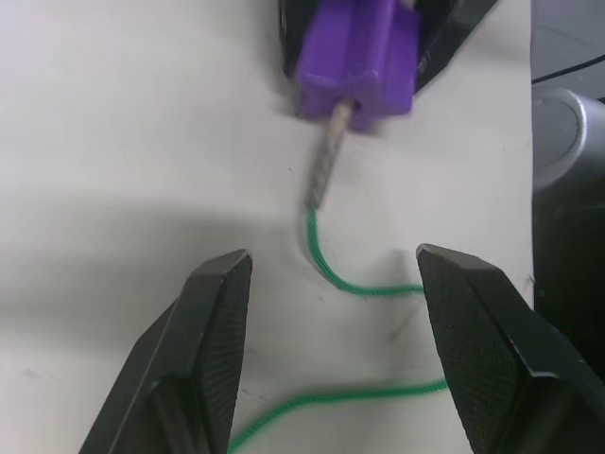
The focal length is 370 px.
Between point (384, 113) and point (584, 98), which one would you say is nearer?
point (384, 113)

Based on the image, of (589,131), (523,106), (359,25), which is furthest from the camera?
(589,131)

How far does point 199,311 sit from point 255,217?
50 mm

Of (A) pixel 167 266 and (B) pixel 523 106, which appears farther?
(B) pixel 523 106

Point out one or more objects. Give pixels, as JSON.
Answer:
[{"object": "lace", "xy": [326, 171]}]

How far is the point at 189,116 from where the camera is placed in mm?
113

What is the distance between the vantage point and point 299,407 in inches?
4.08

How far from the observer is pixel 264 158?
0.381 feet

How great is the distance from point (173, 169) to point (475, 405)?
94 millimetres

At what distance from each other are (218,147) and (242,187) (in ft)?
0.048

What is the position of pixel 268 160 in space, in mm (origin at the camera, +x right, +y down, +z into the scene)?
(-10, -20, 116)

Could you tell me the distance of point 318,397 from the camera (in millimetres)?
104

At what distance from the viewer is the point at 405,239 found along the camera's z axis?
0.391 ft

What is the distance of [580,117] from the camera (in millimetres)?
290

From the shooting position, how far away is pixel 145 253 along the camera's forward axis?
103 millimetres

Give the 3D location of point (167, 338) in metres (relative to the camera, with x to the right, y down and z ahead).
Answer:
(-0.023, 0.019, 0.062)

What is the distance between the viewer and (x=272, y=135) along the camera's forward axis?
11.8 cm
